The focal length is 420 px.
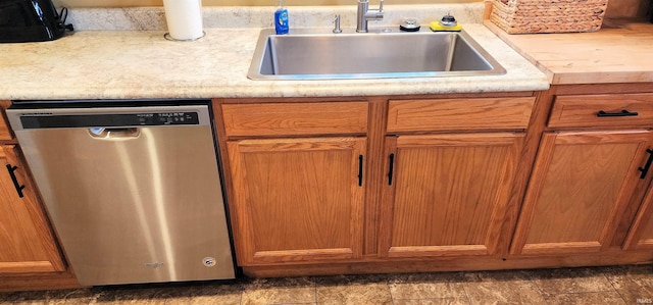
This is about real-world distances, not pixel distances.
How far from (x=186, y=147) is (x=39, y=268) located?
80 cm

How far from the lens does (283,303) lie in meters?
1.65

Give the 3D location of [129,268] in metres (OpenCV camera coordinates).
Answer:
(-0.73, 0.43, 1.57)

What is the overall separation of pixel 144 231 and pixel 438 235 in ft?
3.48

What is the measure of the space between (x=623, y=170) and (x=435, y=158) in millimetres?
665

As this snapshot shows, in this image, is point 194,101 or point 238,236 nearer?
point 194,101

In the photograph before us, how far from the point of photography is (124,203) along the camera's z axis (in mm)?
1398

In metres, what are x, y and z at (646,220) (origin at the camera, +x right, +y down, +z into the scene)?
(1.19, 0.25, 1.58)

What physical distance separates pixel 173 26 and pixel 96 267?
937 millimetres

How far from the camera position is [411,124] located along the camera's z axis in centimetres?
133

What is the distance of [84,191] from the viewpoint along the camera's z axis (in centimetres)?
137

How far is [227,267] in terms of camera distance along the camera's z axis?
1.60m

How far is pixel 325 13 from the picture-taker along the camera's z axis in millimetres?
1722

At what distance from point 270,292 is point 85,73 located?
1.03 m

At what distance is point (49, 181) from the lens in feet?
4.39

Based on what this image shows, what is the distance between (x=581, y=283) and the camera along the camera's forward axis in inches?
68.1

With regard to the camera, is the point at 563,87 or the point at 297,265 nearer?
the point at 563,87

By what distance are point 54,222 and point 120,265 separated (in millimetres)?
273

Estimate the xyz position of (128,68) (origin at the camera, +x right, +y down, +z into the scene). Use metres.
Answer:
(-0.63, -0.26, 1.33)

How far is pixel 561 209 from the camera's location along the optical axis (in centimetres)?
154
